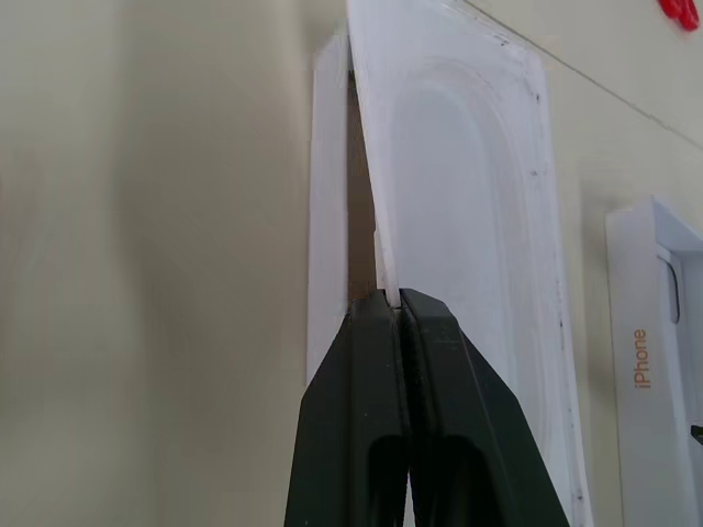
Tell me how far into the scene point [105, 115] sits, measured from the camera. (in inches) 4.5
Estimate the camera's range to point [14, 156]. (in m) 0.099
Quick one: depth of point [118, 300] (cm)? 10.7
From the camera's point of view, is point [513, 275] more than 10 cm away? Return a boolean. true
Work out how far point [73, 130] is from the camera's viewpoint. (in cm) 10.9
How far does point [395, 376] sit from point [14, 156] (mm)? 101
